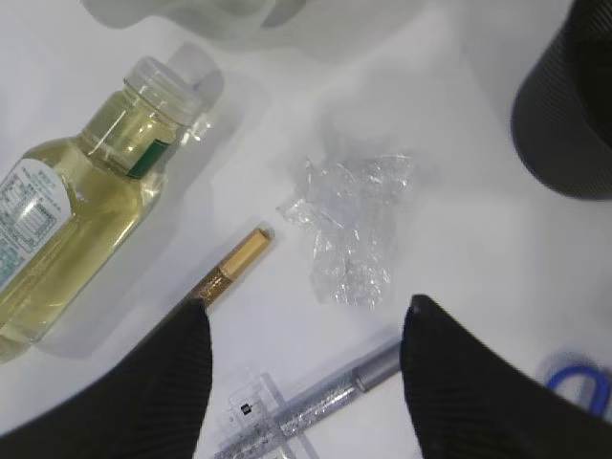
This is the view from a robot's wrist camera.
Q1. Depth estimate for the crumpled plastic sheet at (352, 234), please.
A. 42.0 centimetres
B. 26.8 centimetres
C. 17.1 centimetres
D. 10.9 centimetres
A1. B

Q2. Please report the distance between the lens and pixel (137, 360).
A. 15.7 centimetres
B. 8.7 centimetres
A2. B

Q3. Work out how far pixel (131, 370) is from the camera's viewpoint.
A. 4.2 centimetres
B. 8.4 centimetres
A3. B

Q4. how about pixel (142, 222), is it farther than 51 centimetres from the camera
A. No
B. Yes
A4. A

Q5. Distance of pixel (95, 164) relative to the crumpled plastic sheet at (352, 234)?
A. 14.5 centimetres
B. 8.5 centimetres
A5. A

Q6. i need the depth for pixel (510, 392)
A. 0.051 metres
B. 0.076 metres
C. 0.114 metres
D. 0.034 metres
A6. B

